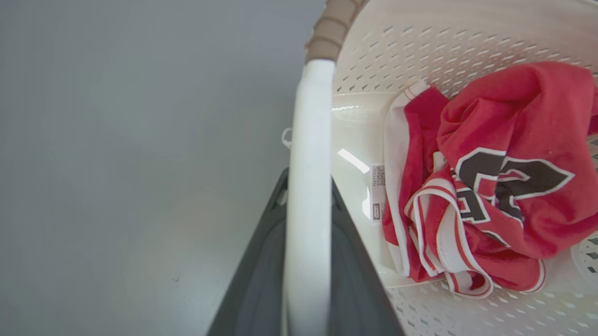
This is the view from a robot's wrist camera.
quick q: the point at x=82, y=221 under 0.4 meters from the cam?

Yes

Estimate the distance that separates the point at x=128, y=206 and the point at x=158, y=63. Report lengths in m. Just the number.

0.144

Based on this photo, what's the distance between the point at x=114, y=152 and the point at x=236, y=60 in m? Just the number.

0.149

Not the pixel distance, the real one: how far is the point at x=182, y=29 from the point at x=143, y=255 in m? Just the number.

0.227

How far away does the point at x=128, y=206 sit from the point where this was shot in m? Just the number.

0.229

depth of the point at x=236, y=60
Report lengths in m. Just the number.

0.242

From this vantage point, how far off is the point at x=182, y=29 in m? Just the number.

0.235

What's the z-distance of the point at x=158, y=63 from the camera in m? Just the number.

0.233

